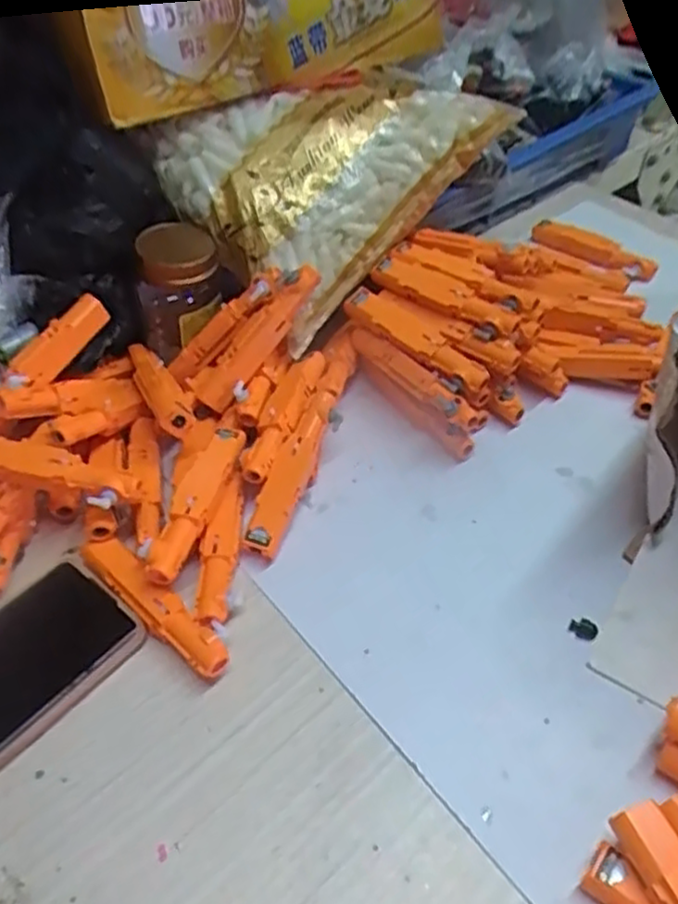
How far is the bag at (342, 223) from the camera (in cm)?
55.8
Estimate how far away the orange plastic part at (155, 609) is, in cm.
40.6
